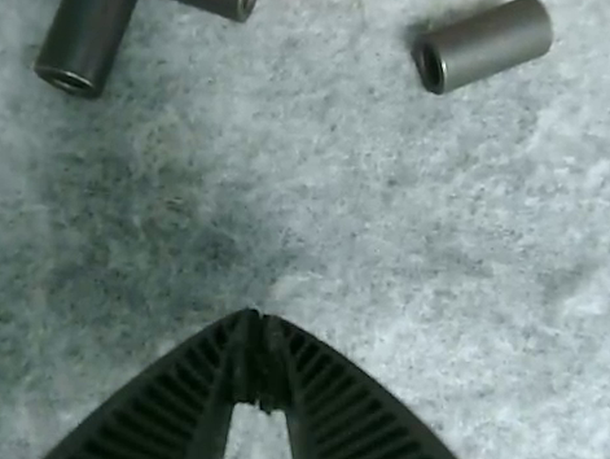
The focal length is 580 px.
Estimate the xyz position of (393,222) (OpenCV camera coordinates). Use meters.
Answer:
(0.024, -0.002, 0.161)

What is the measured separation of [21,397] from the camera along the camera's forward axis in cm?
14.7

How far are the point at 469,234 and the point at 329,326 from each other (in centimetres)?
4.6

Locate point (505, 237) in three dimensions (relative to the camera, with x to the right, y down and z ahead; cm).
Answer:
(5.6, 0.2, 16.2)

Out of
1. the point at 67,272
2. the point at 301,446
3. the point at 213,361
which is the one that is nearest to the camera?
the point at 301,446

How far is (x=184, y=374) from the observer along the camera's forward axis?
108 mm

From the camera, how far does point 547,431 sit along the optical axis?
15.3 cm

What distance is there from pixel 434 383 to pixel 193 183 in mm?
83

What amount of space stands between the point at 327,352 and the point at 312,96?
0.081 meters

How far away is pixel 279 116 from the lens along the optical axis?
0.541 feet

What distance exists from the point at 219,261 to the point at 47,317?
4.6 centimetres

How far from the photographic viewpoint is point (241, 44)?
0.552ft

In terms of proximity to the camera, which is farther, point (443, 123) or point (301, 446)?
point (443, 123)

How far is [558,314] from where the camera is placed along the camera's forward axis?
0.158 meters

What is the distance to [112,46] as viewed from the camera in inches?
6.17

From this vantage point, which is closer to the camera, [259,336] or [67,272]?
[259,336]

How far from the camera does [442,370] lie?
154mm

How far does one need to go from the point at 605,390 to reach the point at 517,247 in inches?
1.70

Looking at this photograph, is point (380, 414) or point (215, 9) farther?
point (215, 9)

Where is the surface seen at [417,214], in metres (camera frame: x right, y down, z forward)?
(0.031, -0.004, 0.162)

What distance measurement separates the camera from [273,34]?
169 millimetres

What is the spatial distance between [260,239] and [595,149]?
0.099m

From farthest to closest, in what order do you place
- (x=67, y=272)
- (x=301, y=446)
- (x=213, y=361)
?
(x=67, y=272), (x=213, y=361), (x=301, y=446)
